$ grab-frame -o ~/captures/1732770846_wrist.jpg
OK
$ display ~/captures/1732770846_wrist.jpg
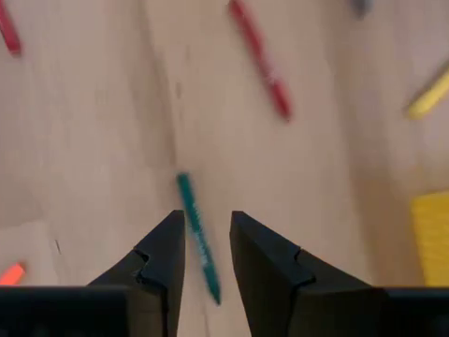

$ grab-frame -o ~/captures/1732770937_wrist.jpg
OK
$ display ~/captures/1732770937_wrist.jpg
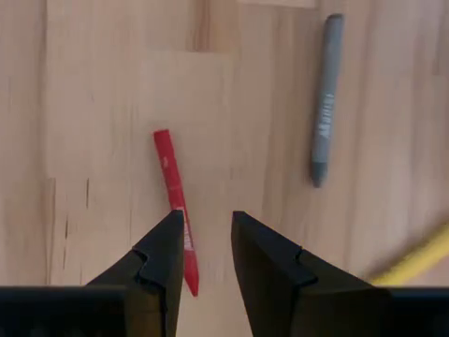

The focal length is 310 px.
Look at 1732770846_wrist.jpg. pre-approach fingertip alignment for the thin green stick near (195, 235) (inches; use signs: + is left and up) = (+0, -2)
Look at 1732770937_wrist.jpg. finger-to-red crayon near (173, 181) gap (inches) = 2
